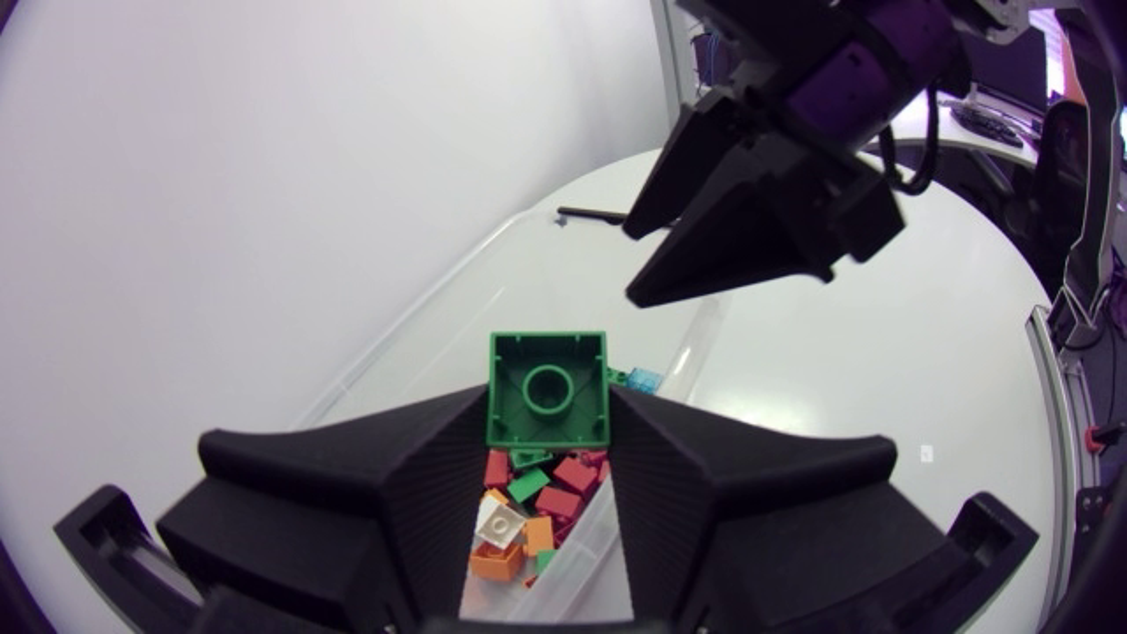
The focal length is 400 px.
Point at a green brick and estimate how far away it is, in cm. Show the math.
Pixel: (550, 414)
Opposite edges: (547, 333), (547, 448)
Apparent size = 448 - 333 = 115 px
Actual size: about 3.2 cm
Depth = focal length * actual size / apparent size = 400 * 3.2 / 115 = 11.1 cm
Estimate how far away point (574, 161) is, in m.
0.87
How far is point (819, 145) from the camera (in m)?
0.11
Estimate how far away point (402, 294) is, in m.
0.55
